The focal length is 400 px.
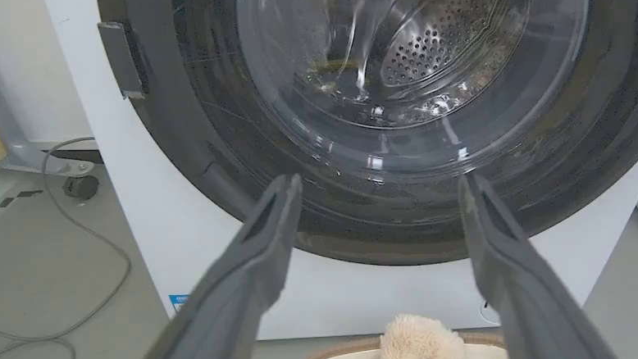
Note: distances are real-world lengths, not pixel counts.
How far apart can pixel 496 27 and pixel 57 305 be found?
81.2 cm

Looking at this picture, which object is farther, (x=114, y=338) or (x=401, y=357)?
(x=114, y=338)

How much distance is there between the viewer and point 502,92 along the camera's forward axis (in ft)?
1.320

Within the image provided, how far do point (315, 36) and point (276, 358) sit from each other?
46.7 cm

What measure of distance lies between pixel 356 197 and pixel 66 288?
625 mm

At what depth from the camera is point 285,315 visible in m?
0.579

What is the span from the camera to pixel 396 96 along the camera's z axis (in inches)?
16.95

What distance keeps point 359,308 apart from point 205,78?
0.369 metres

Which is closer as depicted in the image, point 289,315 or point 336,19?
point 336,19

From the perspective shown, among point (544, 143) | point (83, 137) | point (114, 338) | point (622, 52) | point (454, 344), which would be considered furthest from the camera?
point (83, 137)

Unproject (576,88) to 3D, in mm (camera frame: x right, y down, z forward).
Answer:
(237, -84, 334)

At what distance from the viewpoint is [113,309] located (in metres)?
0.734

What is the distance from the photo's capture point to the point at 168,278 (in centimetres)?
54.3

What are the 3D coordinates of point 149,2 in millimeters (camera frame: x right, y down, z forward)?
(-129, -136, 323)

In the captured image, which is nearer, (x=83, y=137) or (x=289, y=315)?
(x=289, y=315)

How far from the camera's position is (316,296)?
0.553 m

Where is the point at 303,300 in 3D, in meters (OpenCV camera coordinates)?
(-0.021, 0.163, 0.558)

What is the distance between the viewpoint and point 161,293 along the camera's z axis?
1.844ft

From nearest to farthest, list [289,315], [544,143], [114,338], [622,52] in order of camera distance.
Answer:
1. [622,52]
2. [544,143]
3. [289,315]
4. [114,338]

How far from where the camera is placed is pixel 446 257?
1.417 feet

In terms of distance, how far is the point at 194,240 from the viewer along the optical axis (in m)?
0.500

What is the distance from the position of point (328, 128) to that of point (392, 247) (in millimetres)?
148

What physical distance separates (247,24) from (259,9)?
17mm
